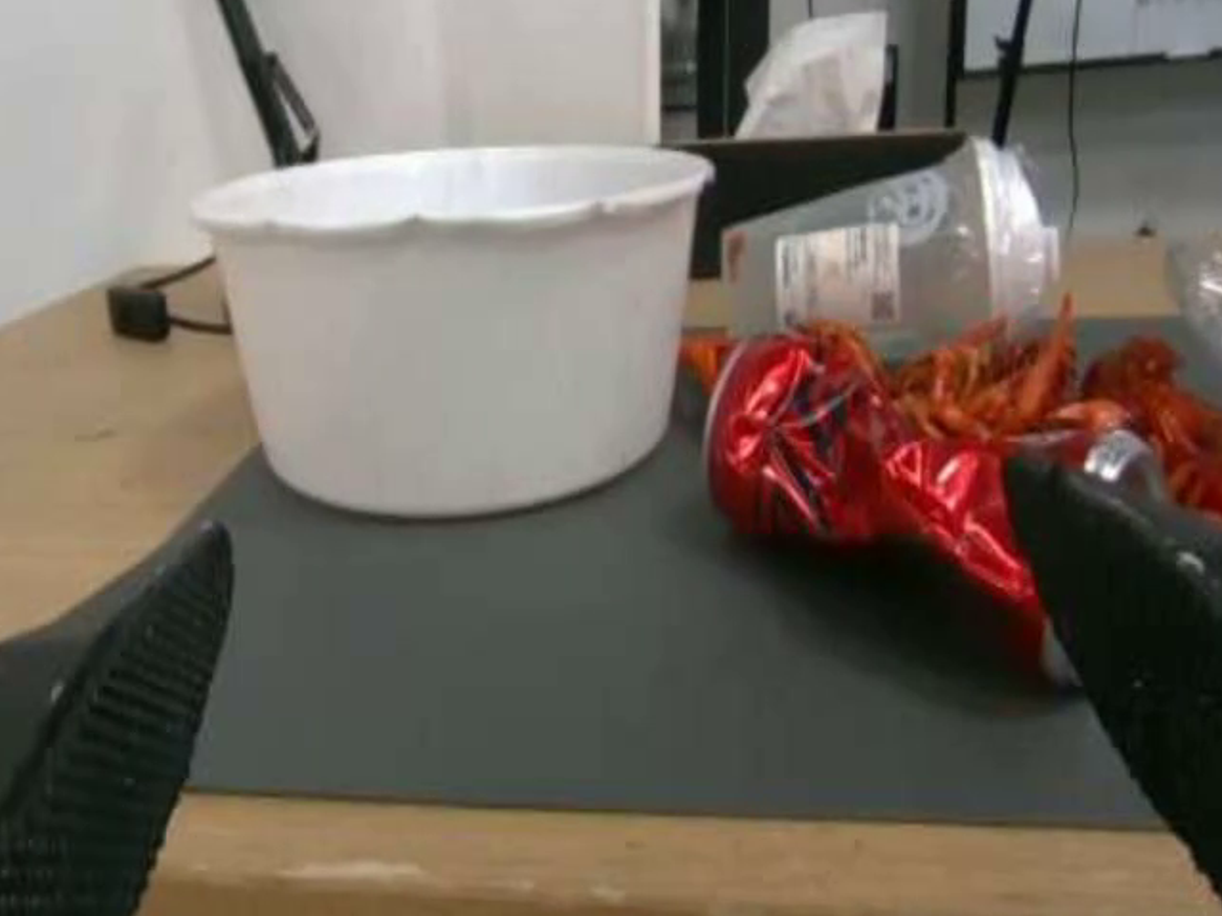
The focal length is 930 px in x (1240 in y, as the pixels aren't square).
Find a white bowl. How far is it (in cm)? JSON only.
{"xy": [454, 314], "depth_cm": 32.4}
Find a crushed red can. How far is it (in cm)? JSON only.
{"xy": [817, 458], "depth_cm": 29.3}
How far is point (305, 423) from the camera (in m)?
0.354
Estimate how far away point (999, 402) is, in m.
0.355
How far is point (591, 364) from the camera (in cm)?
35.0
